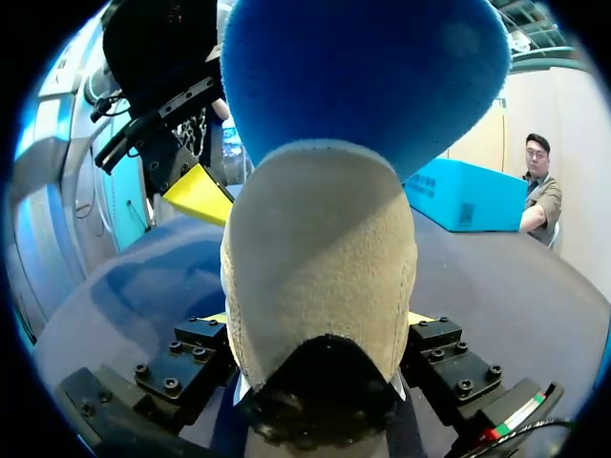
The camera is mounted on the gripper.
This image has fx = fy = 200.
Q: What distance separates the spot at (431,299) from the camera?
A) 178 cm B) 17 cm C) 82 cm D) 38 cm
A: B
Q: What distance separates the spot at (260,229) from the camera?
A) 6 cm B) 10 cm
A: A
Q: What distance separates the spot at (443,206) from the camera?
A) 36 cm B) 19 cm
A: A
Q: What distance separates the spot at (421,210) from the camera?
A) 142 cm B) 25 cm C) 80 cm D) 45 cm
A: D
